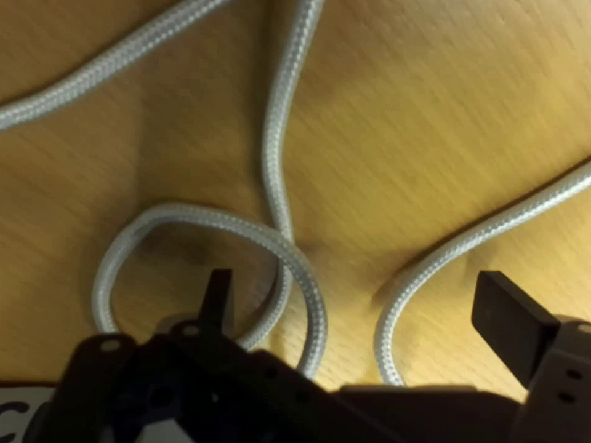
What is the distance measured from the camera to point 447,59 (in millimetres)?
136

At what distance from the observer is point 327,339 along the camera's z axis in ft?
0.614

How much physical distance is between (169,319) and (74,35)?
0.332ft

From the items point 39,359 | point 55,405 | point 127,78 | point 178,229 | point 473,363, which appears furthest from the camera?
point 473,363

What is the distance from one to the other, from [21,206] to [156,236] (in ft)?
0.148

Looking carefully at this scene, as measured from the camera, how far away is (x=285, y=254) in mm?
152

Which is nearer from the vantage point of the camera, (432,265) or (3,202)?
(3,202)

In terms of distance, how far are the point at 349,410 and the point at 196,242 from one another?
0.317 feet

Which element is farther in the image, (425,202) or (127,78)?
(425,202)

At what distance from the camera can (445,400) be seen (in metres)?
0.094

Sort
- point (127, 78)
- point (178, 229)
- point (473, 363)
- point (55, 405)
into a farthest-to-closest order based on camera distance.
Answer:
point (473, 363)
point (178, 229)
point (127, 78)
point (55, 405)

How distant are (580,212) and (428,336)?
7.3 cm

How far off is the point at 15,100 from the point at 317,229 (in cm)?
10.4

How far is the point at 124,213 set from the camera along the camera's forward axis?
15.1cm

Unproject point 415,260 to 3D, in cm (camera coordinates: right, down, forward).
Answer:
(4.5, 1.5, 17.1)

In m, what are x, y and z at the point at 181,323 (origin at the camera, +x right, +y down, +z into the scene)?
(-0.029, 0.026, 0.115)

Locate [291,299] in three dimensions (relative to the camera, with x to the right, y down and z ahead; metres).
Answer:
(-0.002, 0.031, 0.177)

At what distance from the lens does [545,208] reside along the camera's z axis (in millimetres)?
161

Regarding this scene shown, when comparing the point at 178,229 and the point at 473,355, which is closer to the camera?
the point at 178,229

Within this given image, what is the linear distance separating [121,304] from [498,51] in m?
0.154

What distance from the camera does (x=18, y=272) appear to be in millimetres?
159

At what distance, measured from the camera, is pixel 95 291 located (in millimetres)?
161

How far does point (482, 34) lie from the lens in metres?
0.134
